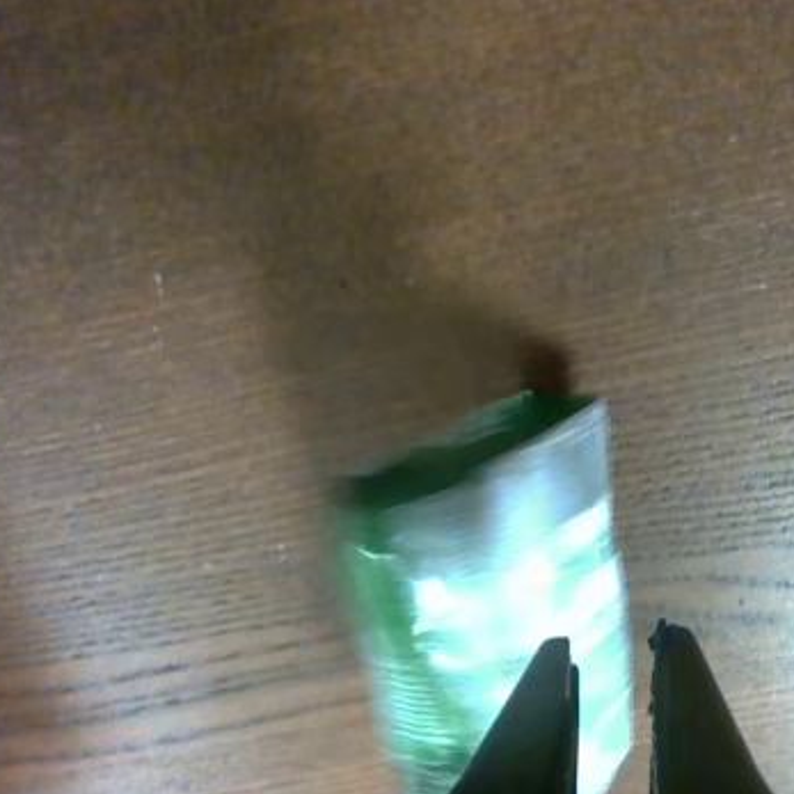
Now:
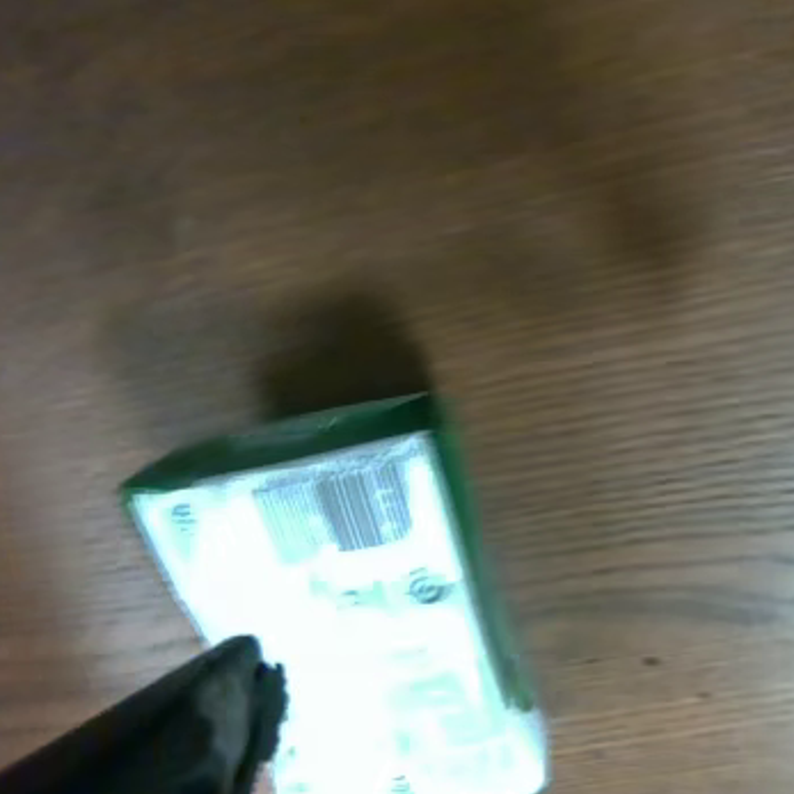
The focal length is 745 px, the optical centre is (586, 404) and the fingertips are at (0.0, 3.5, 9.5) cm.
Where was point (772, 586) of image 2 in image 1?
[710, 604]
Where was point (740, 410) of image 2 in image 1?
[675, 443]
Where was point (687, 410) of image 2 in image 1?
[628, 443]
